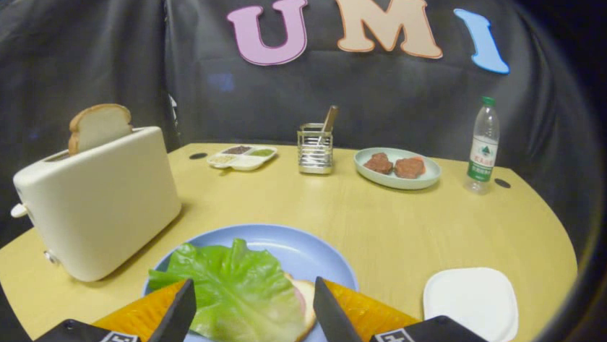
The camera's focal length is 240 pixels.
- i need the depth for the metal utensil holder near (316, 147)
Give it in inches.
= 21.0
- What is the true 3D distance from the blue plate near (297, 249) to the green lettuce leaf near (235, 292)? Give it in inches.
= 4.2
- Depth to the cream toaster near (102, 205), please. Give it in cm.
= 20.0
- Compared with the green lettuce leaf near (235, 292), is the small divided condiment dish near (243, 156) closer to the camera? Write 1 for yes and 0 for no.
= 0
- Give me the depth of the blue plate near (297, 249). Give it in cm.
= 26.5
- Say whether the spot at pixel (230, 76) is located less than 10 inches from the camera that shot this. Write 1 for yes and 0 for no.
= 0
